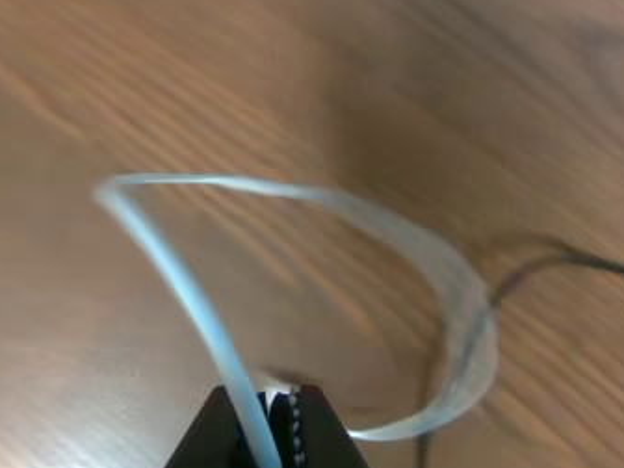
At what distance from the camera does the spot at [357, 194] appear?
38.9 cm
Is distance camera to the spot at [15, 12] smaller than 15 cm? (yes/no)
no
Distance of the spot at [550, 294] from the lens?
39.5 cm
